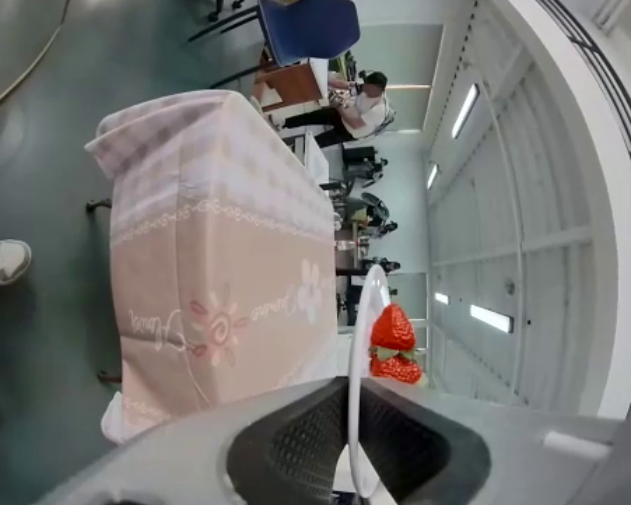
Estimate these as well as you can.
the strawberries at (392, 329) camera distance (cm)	12.8
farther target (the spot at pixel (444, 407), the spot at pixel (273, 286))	spot at pixel (273, 286)
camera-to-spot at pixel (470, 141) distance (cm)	277.2
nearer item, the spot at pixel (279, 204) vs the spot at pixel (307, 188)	spot at pixel (279, 204)
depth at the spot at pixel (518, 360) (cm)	153.6
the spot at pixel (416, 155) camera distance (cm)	493.3
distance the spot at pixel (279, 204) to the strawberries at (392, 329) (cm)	37.8
